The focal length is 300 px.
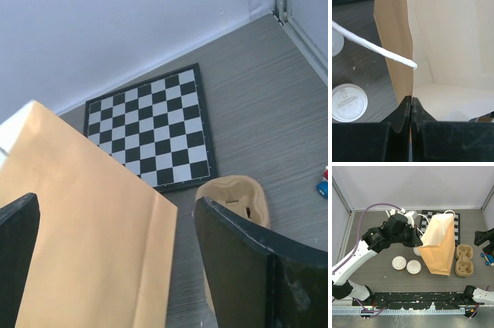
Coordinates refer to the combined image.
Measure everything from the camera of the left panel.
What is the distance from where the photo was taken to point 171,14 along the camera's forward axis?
28.39 inches

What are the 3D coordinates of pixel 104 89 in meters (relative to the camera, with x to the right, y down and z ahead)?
(-0.170, -0.214, 0.834)

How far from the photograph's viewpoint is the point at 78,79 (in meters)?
0.800

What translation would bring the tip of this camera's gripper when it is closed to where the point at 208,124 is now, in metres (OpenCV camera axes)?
(0.114, -0.103, 0.493)

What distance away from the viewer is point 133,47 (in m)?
0.764

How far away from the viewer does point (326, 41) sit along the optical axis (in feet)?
2.046

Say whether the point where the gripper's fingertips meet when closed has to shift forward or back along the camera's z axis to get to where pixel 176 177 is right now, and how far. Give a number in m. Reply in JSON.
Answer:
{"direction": "forward", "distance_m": 0.458}

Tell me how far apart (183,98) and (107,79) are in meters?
0.260

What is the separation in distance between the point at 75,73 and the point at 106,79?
89mm

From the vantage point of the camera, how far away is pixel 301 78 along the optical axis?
640 millimetres

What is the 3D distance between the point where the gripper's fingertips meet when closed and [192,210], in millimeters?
450

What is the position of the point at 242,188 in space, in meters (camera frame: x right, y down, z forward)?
(0.126, 0.041, 0.502)

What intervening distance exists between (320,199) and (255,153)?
13.5 cm

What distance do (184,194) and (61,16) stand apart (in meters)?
0.487

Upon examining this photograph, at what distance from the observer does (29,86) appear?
779 millimetres

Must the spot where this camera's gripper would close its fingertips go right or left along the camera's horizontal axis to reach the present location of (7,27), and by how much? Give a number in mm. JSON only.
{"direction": "left", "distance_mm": 335}

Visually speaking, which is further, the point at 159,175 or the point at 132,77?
the point at 132,77

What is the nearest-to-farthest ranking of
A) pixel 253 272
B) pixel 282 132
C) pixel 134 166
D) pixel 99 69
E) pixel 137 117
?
1. pixel 253 272
2. pixel 282 132
3. pixel 134 166
4. pixel 137 117
5. pixel 99 69

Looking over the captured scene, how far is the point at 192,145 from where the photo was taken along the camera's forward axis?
0.628 metres

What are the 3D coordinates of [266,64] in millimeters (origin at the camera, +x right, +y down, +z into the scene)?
(220, -218, 683)

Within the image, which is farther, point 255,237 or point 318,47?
point 318,47

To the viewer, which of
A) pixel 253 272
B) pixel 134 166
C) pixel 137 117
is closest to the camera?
pixel 253 272

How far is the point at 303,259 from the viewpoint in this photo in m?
0.076

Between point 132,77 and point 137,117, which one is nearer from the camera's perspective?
point 137,117

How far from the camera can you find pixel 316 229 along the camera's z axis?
505mm

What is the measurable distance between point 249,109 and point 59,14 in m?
0.469

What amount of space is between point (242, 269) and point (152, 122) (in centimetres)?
61.0
